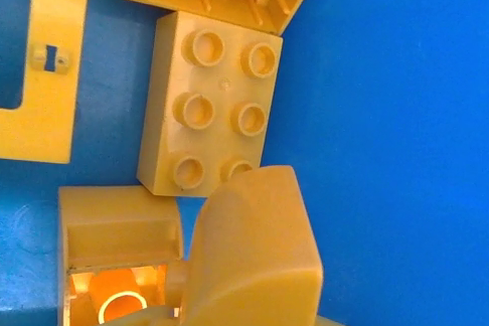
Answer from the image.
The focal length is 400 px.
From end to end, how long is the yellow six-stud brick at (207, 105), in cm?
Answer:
approximately 4.8 cm
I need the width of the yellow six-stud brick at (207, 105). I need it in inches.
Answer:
approximately 1.3 in
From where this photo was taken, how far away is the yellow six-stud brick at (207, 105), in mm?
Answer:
approximately 107 mm
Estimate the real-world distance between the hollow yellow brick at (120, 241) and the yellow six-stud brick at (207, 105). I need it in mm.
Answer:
approximately 44 mm
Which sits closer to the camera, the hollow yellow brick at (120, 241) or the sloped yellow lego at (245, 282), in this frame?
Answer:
the sloped yellow lego
